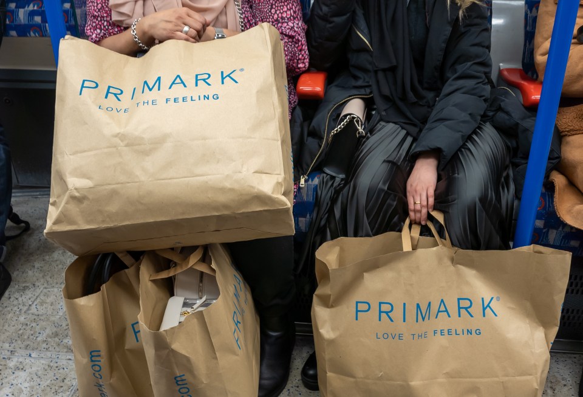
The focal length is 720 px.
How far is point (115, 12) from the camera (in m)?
1.719
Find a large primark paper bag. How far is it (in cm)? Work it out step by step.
Position in the image: (170, 146)
Opposite edges: (52, 179), (287, 111)
Size in the image = √((287 - 52)² + (179 - 111)²) = 245 px
Physical size ≈ 48.1 cm
Depth = focal length × physical size / size in the image = 720 × 48.1 / 245 = 141.4 cm
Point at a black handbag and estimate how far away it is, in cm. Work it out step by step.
Position in the image: (343, 145)
Opposite edges: (332, 176), (354, 114)
Size in the image = √((354 - 332)² + (176 - 114)²) = 66 px
Physical size ≈ 17.0 cm
Depth = focal length × physical size / size in the image = 720 × 17.0 / 66 = 185.5 cm
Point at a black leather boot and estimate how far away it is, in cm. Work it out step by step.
Position in the image: (310, 373)
Opposite edges: (310, 390), (311, 353)
Size in the image = √((311 - 310)² + (390 - 353)²) = 37 px
Physical size ≈ 9.3 cm
Depth = focal length × physical size / size in the image = 720 × 9.3 / 37 = 181.0 cm
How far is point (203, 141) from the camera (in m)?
1.399
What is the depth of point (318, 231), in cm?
183.2
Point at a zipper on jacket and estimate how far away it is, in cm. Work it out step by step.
Position in the image: (326, 137)
Opposite edges: (299, 184), (353, 95)
Size in the image = √((353 - 299)² + (184 - 95)²) = 104 px
Physical size ≈ 26.4 cm
Depth = focal length × physical size / size in the image = 720 × 26.4 / 104 = 182.8 cm
